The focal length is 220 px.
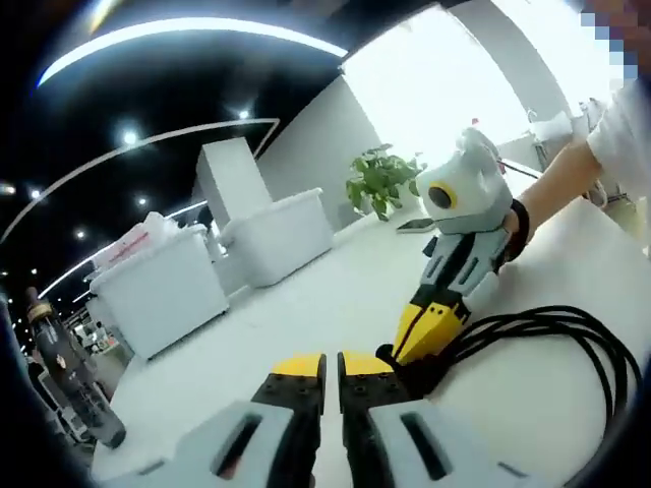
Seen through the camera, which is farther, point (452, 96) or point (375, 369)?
point (452, 96)

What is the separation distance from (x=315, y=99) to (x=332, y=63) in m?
0.685

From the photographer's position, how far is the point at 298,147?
10.975 feet

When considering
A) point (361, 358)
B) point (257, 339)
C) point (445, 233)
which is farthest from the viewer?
point (257, 339)

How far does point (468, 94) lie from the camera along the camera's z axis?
1.520 m

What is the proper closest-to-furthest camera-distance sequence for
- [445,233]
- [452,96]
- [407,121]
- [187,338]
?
[445,233]
[187,338]
[452,96]
[407,121]

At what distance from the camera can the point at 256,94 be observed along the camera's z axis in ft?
7.297

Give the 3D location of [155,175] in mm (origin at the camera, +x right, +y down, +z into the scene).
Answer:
(-2947, -1206, 2490)

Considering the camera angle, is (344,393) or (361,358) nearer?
(344,393)

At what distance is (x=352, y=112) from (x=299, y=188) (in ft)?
5.459

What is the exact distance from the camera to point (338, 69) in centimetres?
230.1

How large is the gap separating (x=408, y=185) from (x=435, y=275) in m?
0.765

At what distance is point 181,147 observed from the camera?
7.815 ft

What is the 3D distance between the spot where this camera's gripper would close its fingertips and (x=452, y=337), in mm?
95

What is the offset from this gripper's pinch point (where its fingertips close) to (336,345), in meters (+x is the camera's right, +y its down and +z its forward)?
(0.006, 0.056, 0.094)

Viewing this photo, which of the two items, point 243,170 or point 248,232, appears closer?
point 248,232

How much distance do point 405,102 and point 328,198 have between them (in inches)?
74.28

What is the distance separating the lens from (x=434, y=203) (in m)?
0.170

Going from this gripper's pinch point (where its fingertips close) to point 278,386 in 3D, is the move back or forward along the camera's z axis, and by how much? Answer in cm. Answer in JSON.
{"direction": "back", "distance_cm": 5.5}

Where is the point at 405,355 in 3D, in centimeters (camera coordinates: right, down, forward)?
(5.3, 7.8, 13.7)

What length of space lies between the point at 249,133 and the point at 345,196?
6.700 ft

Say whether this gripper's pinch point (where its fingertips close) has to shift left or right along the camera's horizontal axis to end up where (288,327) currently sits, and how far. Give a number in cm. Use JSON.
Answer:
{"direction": "left", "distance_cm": 6.8}

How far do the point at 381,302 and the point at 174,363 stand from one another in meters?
0.452

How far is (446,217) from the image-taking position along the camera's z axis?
0.570 ft

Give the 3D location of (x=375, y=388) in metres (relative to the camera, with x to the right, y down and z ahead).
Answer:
(0.016, 0.053, 0.067)

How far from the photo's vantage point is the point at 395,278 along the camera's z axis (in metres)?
0.320

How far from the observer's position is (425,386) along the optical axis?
114 mm
